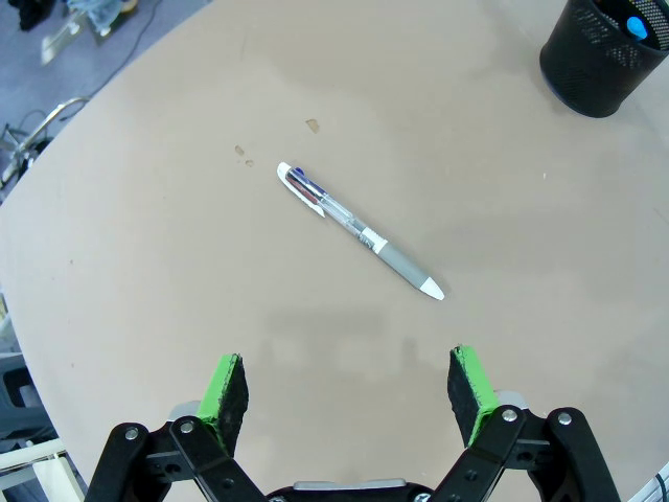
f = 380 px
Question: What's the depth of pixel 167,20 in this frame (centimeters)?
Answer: 136.5 cm, roughly.

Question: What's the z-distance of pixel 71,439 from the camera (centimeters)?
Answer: It's 26.9 cm away.

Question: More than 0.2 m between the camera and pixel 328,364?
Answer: Yes.

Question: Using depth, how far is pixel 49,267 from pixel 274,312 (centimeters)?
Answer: ~23.4 cm

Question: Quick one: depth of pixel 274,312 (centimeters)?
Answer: 25.3 cm.

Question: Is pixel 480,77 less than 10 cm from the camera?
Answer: No.

